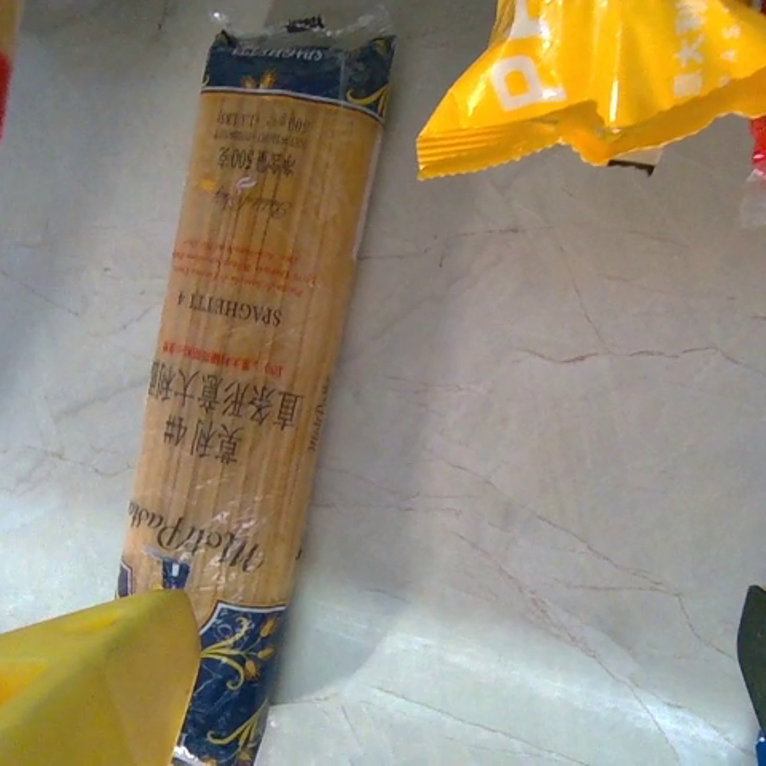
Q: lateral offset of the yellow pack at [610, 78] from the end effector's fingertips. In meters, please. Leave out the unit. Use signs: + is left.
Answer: -0.030
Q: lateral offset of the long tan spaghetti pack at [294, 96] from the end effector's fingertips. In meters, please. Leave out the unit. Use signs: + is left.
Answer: 0.063
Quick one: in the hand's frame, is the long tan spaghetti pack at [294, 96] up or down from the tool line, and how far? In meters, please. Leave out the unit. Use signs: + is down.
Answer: -0.066
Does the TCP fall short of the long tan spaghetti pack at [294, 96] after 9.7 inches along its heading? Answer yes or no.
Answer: no
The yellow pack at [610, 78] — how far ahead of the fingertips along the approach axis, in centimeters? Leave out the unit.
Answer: 7.6
